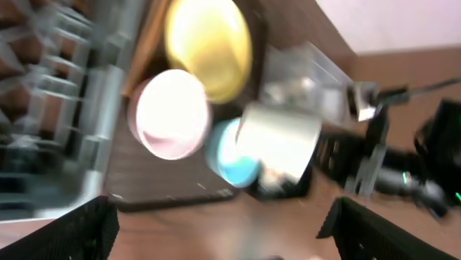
For a straight-on approach to the yellow round plate near <208, 43>, shift the end effector 20mm left and 4mm up.
From the current fingertip position, the grey dish rack near <51, 44> is reached by moving 175mm left, 31mm up and 197mm forward.
Measured against the claw, the light blue bowl near <237, 168> lies right.
